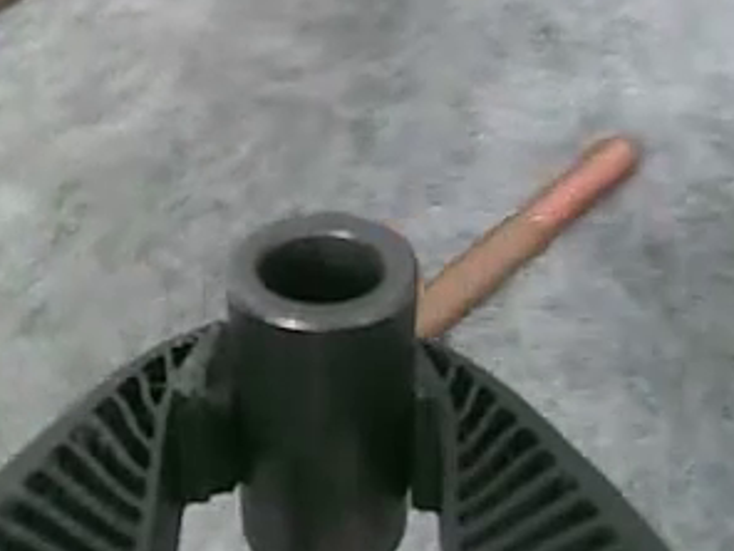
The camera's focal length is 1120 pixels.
[request] Estimate the true distance between the short black cylindrical sleeve near column 318, row 480 and the loose copper bolt near column 526, row 234.
[reply] approximately 125 mm
[request] Pixel column 554, row 35: how much farther than pixel column 207, row 440?
[reply] approximately 136 mm
[request] Report the depth value at the short black cylindrical sleeve near column 318, row 480.
[reply] approximately 122 mm
[request] What's the distance to the loose copper bolt near column 526, row 234 from the camera position?
[reply] approximately 236 mm
[request] Which has the lower depth value, pixel column 442, row 234 or pixel column 271, row 447?
[reply] pixel column 271, row 447
[request] Range to pixel column 484, row 296?
[reply] approximately 240 mm
[request] How distant is pixel column 350, row 105 from pixel column 271, row 447?
[reply] approximately 153 mm
[request] depth from camera for pixel column 350, row 105
[reply] approximately 263 mm
